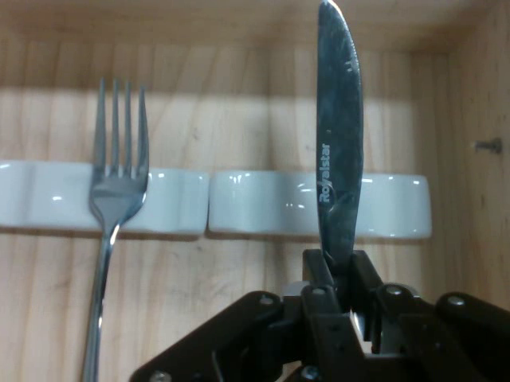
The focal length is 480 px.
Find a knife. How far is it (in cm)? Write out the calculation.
Pixel: (339, 167)
Edges: (316, 138), (362, 138)
Apparent size = 362 - 316 = 46 px
Real size: about 1.6 cm
Distance from the camera = focal length * real size / apparent size = 480 * 1.6 / 46 = 16.7 cm
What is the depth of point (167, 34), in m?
0.250
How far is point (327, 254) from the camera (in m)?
0.177
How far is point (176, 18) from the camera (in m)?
0.236
